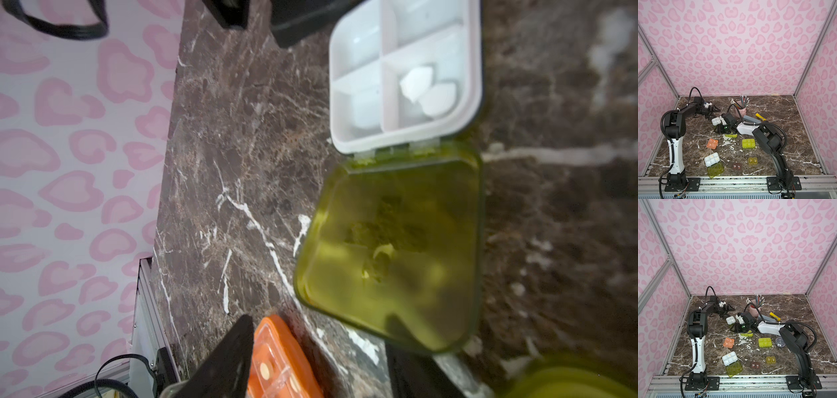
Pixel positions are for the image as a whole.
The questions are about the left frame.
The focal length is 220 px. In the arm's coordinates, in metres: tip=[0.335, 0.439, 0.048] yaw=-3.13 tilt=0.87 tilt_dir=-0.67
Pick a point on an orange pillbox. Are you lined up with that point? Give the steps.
Orange pillbox: at (280, 361)
Spot straight below the gripper: (364, 300)
Offset right in the picture: about -0.059 m
Offset up in the picture: about -0.049 m
Picture right, in the arm's axes = (cos(yaw), sin(yaw)) = (cos(-3.13), sin(-3.13)) = (-1.000, -0.012)
Picture up, in the arm's axes = (-sin(yaw), cos(yaw)) = (0.012, -1.000)
Move = offset right * picture right + offset up * picture up = -0.059 * (-1.000, -0.012) + (-0.049) * (0.012, -1.000) = (0.058, 0.050) m
Goal = tip + move = (0.335, 0.439) + (0.058, 0.050) = (0.393, 0.489) m
Distance to move = sqrt(0.058^2 + 0.050^2) = 0.077 m
Lined up (within 0.02 m)? 0.077 >= 0.02, so no
